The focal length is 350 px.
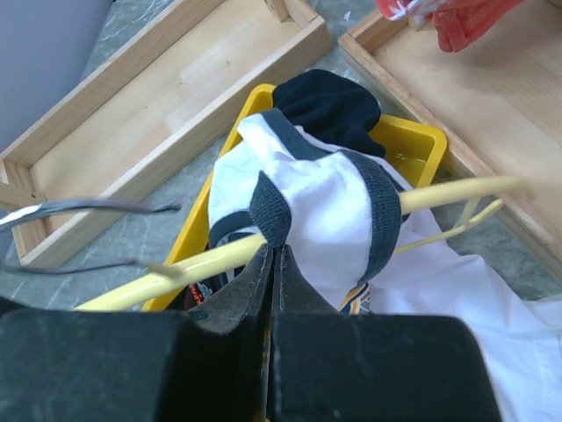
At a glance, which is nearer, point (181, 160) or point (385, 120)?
point (385, 120)

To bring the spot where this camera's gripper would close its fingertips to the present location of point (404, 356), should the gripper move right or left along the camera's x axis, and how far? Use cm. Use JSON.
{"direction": "right", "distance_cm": 1.6}

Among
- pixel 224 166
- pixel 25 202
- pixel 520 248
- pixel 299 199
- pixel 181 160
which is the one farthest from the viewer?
pixel 25 202

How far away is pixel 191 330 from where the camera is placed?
38 mm

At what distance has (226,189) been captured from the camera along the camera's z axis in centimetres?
28.9

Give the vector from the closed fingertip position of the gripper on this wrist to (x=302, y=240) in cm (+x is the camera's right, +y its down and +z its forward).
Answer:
(1.2, -0.4, 0.8)

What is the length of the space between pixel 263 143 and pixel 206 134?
0.877ft

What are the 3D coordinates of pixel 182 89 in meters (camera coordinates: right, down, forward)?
(-0.175, -0.198, 0.567)

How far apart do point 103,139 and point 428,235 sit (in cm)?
55.0

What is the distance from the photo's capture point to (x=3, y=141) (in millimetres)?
614

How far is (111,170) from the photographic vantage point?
1.878 ft

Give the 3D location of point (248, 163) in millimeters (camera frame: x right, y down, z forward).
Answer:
(-32, -37, 282)

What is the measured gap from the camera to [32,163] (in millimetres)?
638

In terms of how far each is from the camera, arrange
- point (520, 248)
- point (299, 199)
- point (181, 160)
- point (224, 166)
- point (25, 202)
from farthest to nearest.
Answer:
point (25, 202), point (181, 160), point (520, 248), point (224, 166), point (299, 199)

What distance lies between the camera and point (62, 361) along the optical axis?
0.101 ft

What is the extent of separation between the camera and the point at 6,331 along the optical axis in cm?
3.3

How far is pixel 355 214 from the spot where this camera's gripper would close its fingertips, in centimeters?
4.2

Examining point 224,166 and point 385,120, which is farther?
point 385,120

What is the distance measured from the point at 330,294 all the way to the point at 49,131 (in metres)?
0.647

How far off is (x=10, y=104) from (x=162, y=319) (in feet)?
2.570

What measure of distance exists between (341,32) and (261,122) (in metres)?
0.309

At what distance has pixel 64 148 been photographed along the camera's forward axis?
625mm

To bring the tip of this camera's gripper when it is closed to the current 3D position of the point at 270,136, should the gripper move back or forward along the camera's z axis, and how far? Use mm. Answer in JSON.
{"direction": "forward", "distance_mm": 112}

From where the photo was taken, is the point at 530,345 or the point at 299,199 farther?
the point at 530,345

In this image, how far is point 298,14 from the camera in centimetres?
49.5

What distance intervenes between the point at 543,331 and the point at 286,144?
0.941 ft

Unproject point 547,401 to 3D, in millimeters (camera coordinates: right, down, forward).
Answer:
(228, 168, 300)
